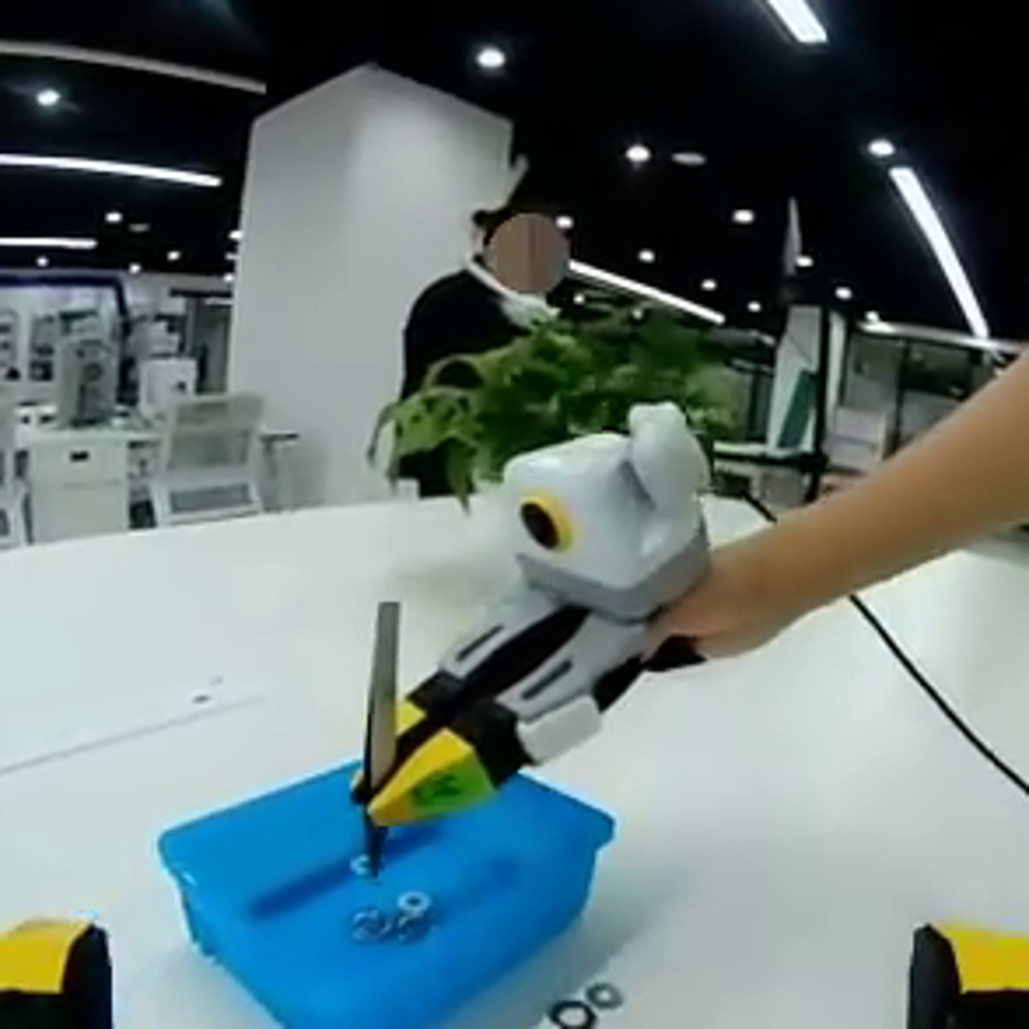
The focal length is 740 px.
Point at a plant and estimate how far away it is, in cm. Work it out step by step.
Position in the image: (572, 376)
Endpoints: (372, 438), (716, 357)
Size in the image = √((716 − 372)² + (438 − 357)²) = 353 px
Actual size ≈ 38.9 cm
Depth = focal length × actual size / size in the image = 740 × 38.9 / 353 = 81.5 cm
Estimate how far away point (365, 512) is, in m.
1.262
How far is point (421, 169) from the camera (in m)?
3.176
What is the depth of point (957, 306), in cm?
473.5
